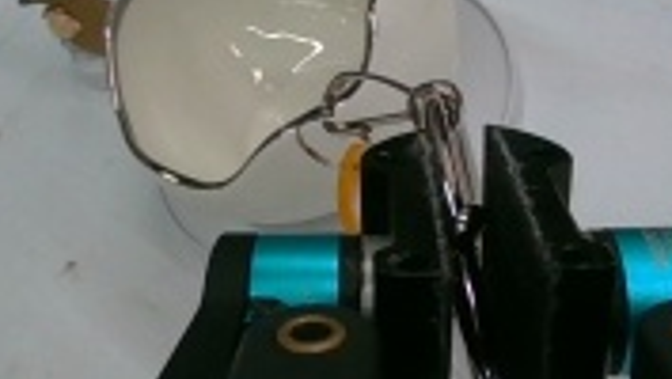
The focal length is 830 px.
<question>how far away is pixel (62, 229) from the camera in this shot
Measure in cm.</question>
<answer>39.7cm</answer>
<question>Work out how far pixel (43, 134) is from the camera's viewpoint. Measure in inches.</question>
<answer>17.3in</answer>
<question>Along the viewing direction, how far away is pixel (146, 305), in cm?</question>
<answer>35.5cm</answer>
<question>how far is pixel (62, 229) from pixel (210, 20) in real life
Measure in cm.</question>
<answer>12.6cm</answer>
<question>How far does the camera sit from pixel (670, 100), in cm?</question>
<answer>32.3cm</answer>
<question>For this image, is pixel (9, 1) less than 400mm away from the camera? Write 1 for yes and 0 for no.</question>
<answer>0</answer>
